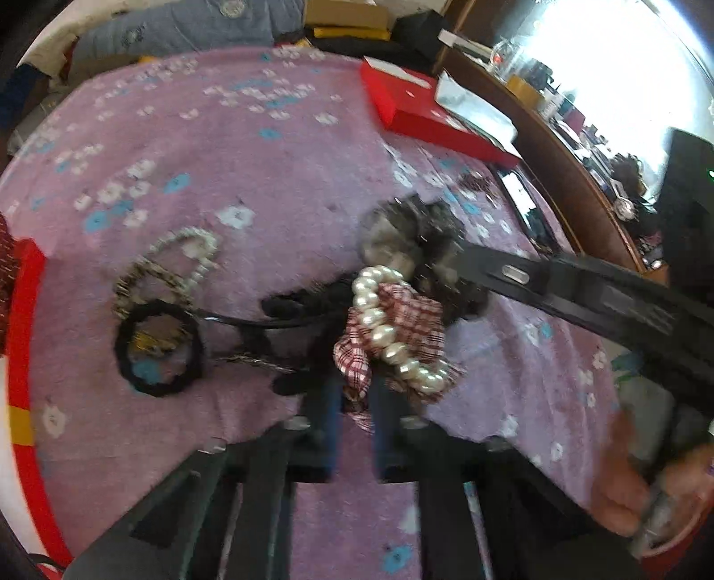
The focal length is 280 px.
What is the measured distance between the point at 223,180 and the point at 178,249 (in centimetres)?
7.3

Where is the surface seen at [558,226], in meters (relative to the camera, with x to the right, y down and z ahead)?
(0.306, -0.108, 0.319)

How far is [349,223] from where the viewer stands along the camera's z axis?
0.682 ft

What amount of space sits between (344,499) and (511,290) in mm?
140

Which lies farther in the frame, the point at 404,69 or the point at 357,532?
the point at 404,69

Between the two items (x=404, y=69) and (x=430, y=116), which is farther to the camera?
(x=404, y=69)

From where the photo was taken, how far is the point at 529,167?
49.8 cm

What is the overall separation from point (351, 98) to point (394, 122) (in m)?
0.09

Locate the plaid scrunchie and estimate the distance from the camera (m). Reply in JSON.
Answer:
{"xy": [401, 330], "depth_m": 0.122}

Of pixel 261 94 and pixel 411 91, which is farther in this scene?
pixel 411 91

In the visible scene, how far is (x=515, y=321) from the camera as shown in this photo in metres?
0.22

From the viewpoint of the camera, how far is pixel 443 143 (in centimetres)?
31.4

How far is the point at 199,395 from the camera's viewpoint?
0.13 metres

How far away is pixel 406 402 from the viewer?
93 millimetres

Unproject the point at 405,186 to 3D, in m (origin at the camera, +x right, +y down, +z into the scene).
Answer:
(0.049, -0.109, 0.250)

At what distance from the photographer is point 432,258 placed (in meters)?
0.15

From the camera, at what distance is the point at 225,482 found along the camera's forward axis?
0.06 metres

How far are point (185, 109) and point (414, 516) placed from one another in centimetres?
43.9
